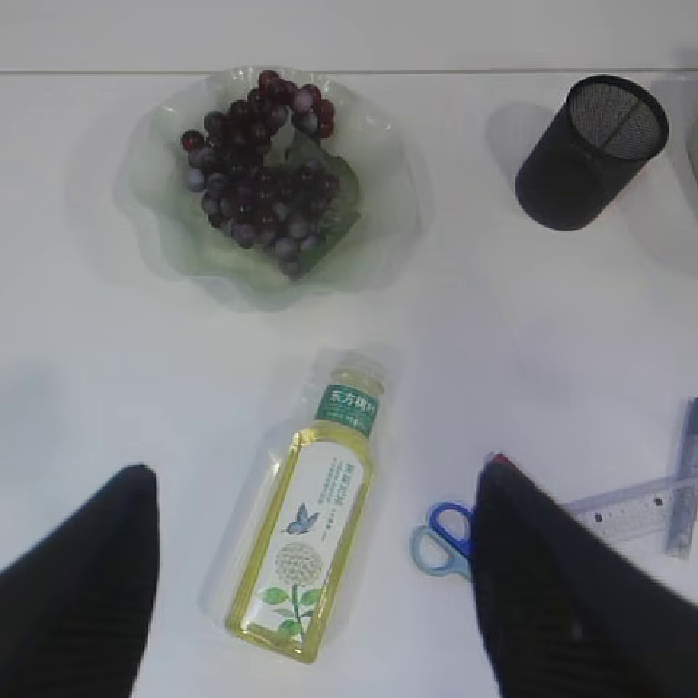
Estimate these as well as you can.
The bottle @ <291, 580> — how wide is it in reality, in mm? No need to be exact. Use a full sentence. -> The bottle @ <291, 580> is approximately 57 mm in width.
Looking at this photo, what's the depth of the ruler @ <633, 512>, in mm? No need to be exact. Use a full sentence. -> Along the camera's viewing axis, the ruler @ <633, 512> is 524 mm out.
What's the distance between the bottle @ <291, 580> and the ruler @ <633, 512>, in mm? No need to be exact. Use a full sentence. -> The distance separating the bottle @ <291, 580> and the ruler @ <633, 512> is roughly 265 mm.
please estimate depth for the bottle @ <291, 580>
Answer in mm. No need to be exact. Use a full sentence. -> The range from the camera to the bottle @ <291, 580> is 430 mm.
